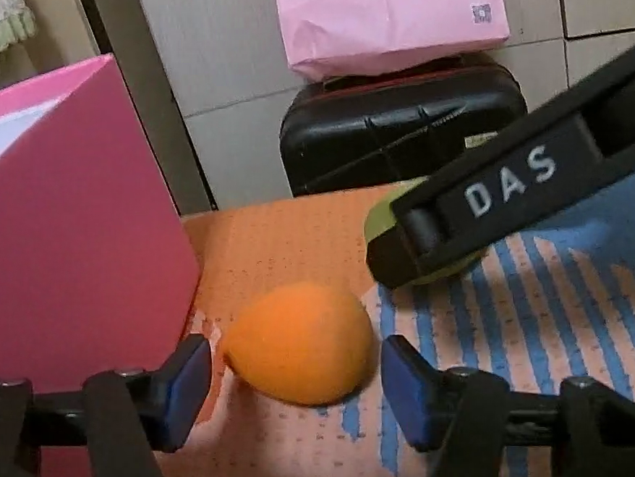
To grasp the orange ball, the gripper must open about 4.5 cm.
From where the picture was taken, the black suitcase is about 69.9 cm away.
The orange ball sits 15.7 cm from the camera.
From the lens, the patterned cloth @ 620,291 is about 16.9 cm away.
